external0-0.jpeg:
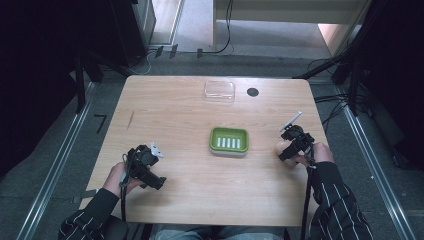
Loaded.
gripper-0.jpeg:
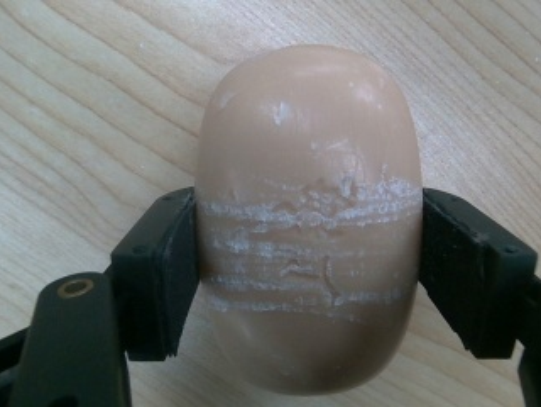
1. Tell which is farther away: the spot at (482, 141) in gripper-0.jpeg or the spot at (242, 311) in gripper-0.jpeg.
Farther: the spot at (482, 141) in gripper-0.jpeg
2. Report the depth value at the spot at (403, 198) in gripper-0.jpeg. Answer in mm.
It's roughly 75 mm from the lens.
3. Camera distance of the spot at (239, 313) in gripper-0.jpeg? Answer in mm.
It's roughly 78 mm from the lens.
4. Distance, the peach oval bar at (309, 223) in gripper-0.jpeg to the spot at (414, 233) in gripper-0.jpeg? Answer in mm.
Just about 25 mm.
